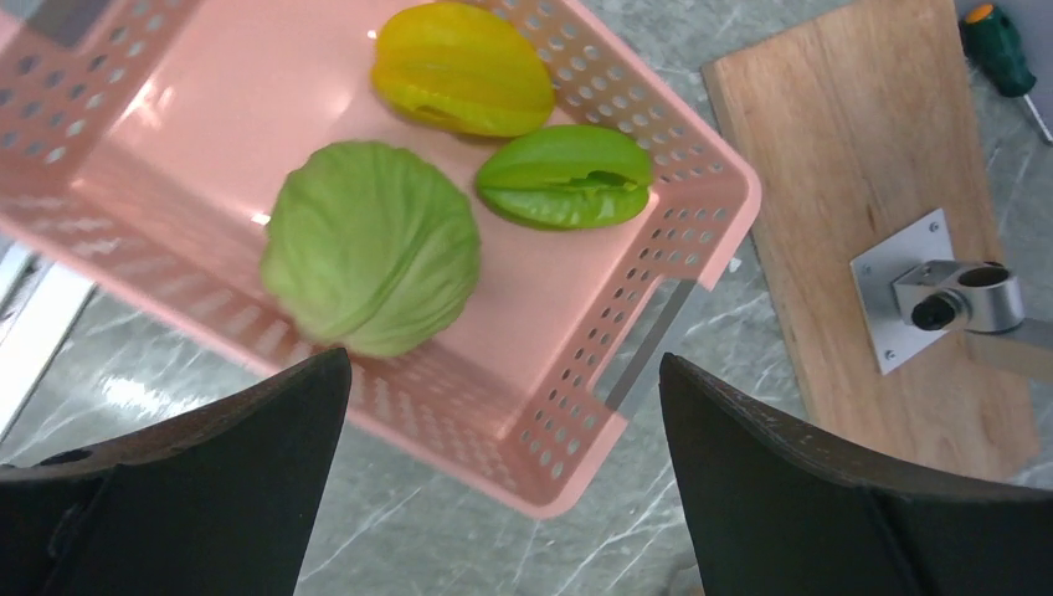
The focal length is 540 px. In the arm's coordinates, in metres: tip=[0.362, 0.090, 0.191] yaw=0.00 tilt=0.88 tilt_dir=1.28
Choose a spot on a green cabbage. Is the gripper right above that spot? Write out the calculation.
Green cabbage: pixel (370, 246)
Spot straight below the gripper: (438, 327)
Gap right in the image ≈ -0.031 m
Gap up in the image ≈ 0.036 m
Image right, in the arm's axes = (cos(yaw), sin(yaw)) = (cos(0.00), sin(0.00)) = (1.000, 0.000)
Image up, in the arm's axes = (-sin(yaw), cos(yaw)) = (0.000, 1.000)
Move = gap right × image right + gap up × image up = -0.031 × (1.000, 0.000) + 0.036 × (0.000, 1.000) = (-0.031, 0.036) m
Goal = tip + move = (0.362, 0.090) + (-0.031, 0.036) = (0.331, 0.126) m
Length of the move = √((-0.031)² + 0.036²) = 0.048 m
Lined up (within 0.02 m)? 0.048 ≥ 0.02, so no
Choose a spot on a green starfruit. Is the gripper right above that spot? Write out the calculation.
Green starfruit: pixel (566, 176)
Spot straight below the gripper: (438, 327)
Gap right in the image ≈ 0.070 m
Gap up in the image ≈ 0.076 m
Image right, in the arm's axes = (cos(yaw), sin(yaw)) = (cos(0.00), sin(0.00)) = (1.000, 0.000)
Image up, in the arm's axes = (-sin(yaw), cos(yaw)) = (0.000, 1.000)
Move = gap right × image right + gap up × image up = 0.070 × (1.000, 0.000) + 0.076 × (0.000, 1.000) = (0.070, 0.076) m
Goal = tip + move = (0.362, 0.090) + (0.070, 0.076) = (0.432, 0.166) m
Length of the move = √(0.070² + 0.076²) = 0.103 m
Lined up (within 0.02 m)? 0.103 ≥ 0.02, so no
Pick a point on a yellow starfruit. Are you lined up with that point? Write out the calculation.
Yellow starfruit: pixel (462, 68)
Spot straight below the gripper: (438, 327)
Gap right in the image ≈ 0.013 m
Gap up in the image ≈ 0.122 m
Image right, in the arm's axes = (cos(yaw), sin(yaw)) = (cos(0.00), sin(0.00)) = (1.000, 0.000)
Image up, in the arm's axes = (-sin(yaw), cos(yaw)) = (0.000, 1.000)
Move = gap right × image right + gap up × image up = 0.013 × (1.000, 0.000) + 0.122 × (0.000, 1.000) = (0.013, 0.122) m
Goal = tip + move = (0.362, 0.090) + (0.013, 0.122) = (0.375, 0.212) m
Length of the move = √(0.013² + 0.122²) = 0.123 m
Lined up (within 0.02 m)? 0.123 ≥ 0.02, so no
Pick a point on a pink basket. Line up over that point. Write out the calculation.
Pink basket: pixel (646, 275)
Spot straight below the gripper: (438, 327)
Gap right in the image ≈ 0.129 m
Gap up in the image ≈ 0.025 m
Image right, in the arm's axes = (cos(yaw), sin(yaw)) = (cos(0.00), sin(0.00)) = (1.000, 0.000)
Image up, in the arm's axes = (-sin(yaw), cos(yaw)) = (0.000, 1.000)
Move = gap right × image right + gap up × image up = 0.129 × (1.000, 0.000) + 0.025 × (0.000, 1.000) = (0.129, 0.025) m
Goal = tip + move = (0.362, 0.090) + (0.129, 0.025) = (0.491, 0.115) m
Length of the move = √(0.129² + 0.025²) = 0.131 m
Lined up before moving (within 0.02 m)? 0.131 ≥ 0.02, so no
